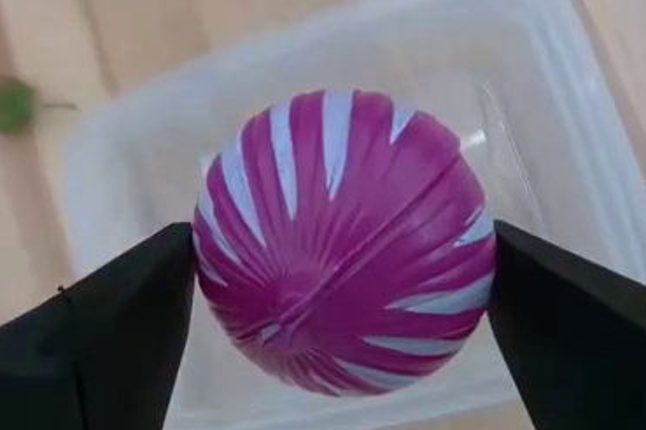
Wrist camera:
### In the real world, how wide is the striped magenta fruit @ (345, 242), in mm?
about 50 millimetres

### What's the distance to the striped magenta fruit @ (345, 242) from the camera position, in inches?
about 3.4 inches

